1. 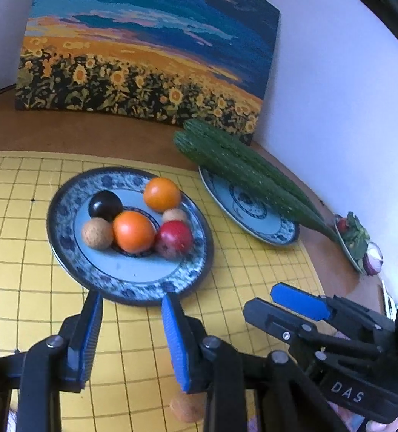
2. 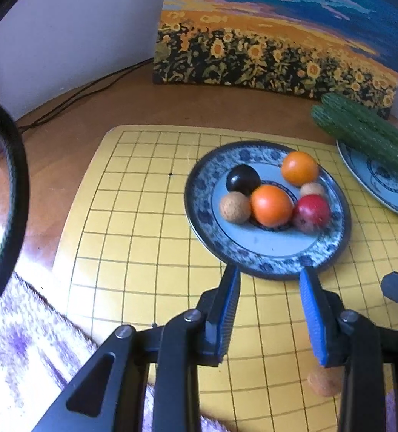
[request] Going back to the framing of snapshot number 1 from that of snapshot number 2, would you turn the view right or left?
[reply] Right.
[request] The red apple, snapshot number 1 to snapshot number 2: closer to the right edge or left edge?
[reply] Right edge.
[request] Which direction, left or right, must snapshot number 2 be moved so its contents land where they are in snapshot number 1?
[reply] Left.
